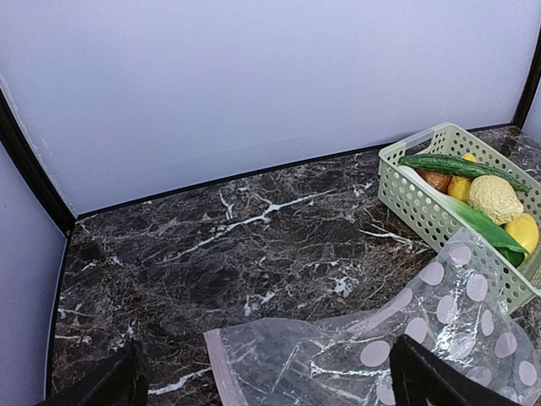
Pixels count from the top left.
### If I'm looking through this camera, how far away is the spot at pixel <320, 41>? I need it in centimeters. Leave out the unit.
39.8

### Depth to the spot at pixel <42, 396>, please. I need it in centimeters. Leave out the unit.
24.7

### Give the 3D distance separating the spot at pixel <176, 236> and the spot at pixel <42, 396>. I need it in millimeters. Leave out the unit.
314

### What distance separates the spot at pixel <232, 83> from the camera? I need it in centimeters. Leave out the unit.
41.5

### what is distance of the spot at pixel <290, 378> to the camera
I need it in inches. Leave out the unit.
10.2

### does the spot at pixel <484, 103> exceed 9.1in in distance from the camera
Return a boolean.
true

